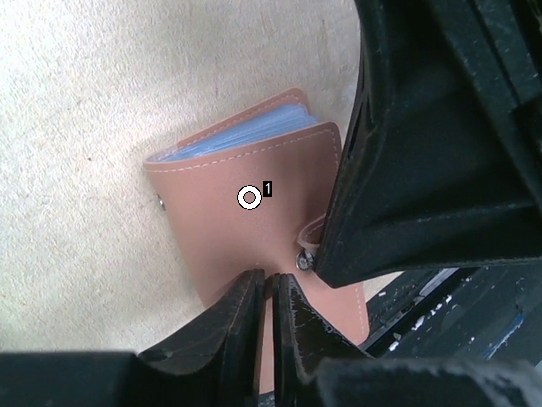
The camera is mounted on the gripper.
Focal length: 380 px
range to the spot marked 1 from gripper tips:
1.3 inches.
